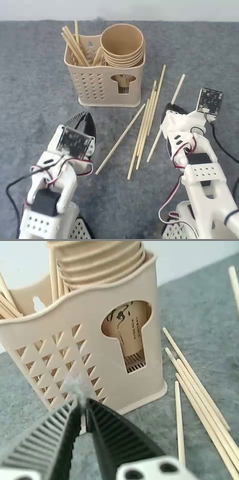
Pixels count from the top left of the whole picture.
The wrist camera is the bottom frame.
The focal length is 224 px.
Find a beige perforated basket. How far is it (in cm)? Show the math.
Position in the image: (79, 340)
Edges: (14, 362), (159, 327)
Size in the image = sqrt((159 - 14)^2 + (362 - 327)^2) = 149 px
Actual size ≈ 13.4 cm
Distance = focal length * actual size / size in the image = 224 * 13.4 / 149 = 20.1 cm
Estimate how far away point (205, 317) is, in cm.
36.4
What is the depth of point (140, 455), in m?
0.082
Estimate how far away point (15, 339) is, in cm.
17.2
